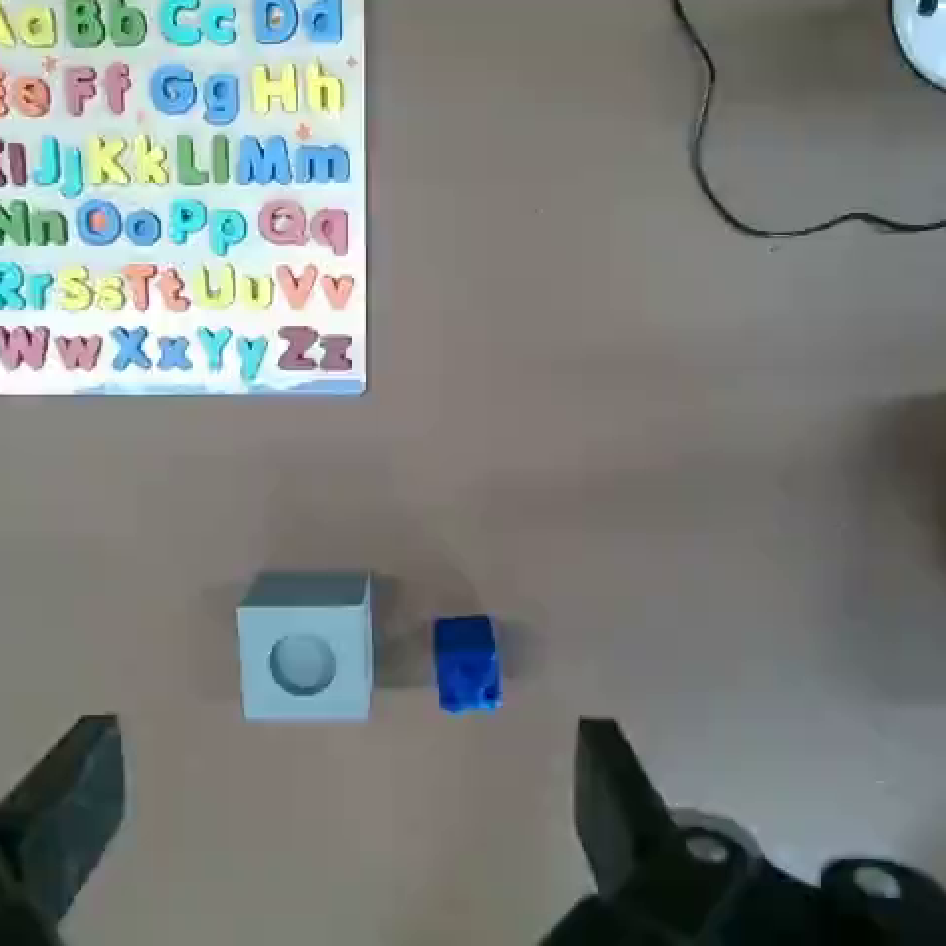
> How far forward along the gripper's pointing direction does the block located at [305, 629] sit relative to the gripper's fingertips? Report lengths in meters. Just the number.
0.388
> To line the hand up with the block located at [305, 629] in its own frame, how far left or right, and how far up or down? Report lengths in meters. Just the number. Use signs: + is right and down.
-0.063, 0.107
